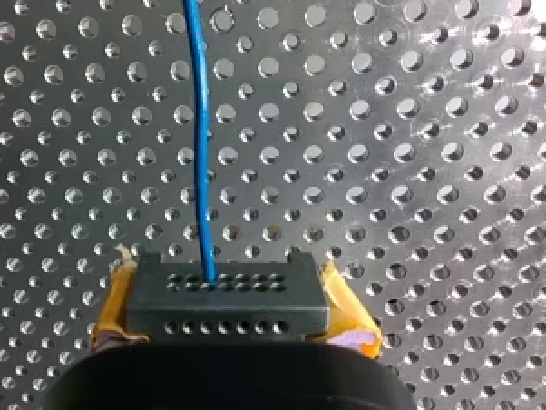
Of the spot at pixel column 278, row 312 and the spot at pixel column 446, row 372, the spot at pixel column 278, row 312 is higher.
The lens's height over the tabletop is two hundred forty-seven millimetres.
